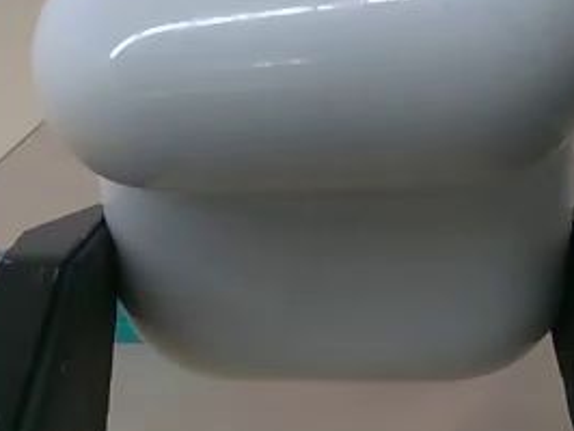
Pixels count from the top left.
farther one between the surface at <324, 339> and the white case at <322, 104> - The surface at <324, 339>
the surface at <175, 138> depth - 7.4 cm
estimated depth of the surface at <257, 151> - 7.4 cm
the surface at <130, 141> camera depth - 7.5 cm
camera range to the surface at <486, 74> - 6.9 cm
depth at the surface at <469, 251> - 8.6 cm
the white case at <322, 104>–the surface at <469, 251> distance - 2.5 cm
